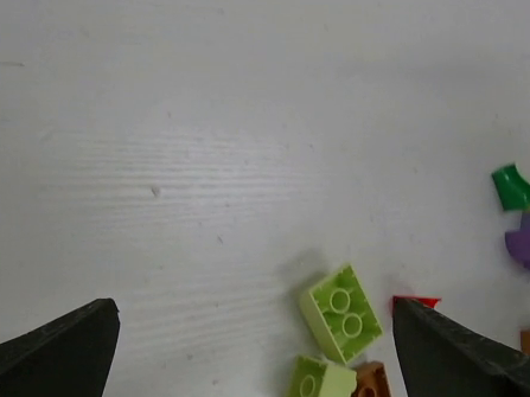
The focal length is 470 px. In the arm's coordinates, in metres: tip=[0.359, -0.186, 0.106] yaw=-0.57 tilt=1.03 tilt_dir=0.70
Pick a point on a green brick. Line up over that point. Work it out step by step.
Green brick: pixel (336, 309)
Going straight down, the gripper lands at: (176, 303)
Error right in the image ≈ 0.083 m
Error up in the image ≈ -0.005 m
Image right, in the arm's axes = (cos(yaw), sin(yaw)) = (cos(-0.57), sin(-0.57)) = (0.842, -0.540)
Image up, in the arm's axes = (-sin(yaw), cos(yaw)) = (0.540, 0.842)
Move = error right * image right + error up * image up = 0.083 * (0.842, -0.540) + (-0.005) * (0.540, 0.842) = (0.067, -0.049) m
Target = tip + move = (0.359, -0.186) + (0.067, -0.049) = (0.426, -0.235) m
Distance to move = sqrt(0.067^2 + (-0.049)^2) = 0.083 m
Lined up to begin with (within 0.02 m)? 0.083 >= 0.02, so no
